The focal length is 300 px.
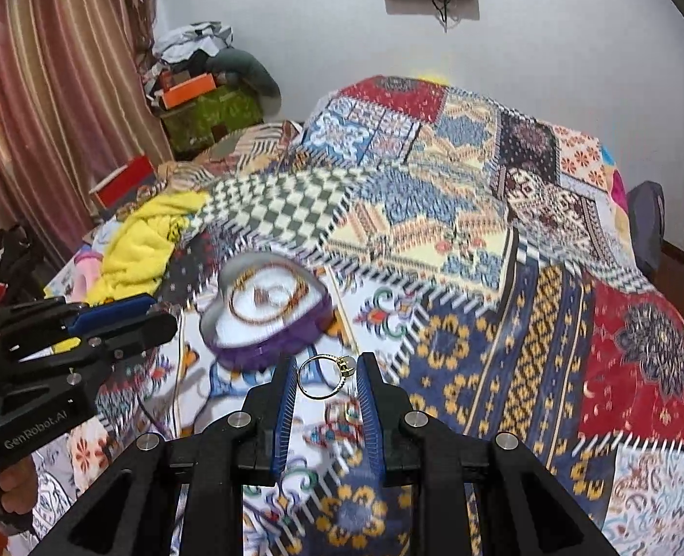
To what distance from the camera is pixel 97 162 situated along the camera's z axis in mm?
1191

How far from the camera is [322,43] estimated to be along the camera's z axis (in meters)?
1.161

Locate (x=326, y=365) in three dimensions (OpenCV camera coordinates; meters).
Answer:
(-0.011, 0.063, 0.211)

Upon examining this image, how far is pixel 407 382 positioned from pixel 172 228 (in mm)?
461

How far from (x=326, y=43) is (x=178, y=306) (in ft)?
4.866

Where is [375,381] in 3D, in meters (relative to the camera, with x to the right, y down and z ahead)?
(0.012, 0.035, 0.098)

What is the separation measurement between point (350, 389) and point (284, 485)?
0.079m

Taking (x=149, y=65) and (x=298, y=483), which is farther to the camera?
(x=149, y=65)

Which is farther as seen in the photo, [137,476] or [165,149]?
[165,149]

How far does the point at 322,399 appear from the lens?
0.635ft

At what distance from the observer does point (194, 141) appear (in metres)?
1.398

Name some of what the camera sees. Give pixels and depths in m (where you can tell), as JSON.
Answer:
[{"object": "box", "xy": [278, 344], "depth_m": 0.201}, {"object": "pale stone", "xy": [347, 366], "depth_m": 0.210}, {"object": "red-and-teal beaded bracelet", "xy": [339, 428]}]

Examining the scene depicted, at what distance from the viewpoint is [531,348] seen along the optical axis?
0.195m

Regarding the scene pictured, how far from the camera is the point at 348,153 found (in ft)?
1.754

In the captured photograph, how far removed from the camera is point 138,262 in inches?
16.64

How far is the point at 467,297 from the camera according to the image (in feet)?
0.722

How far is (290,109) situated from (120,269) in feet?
4.882

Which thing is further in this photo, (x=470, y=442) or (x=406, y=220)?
(x=406, y=220)
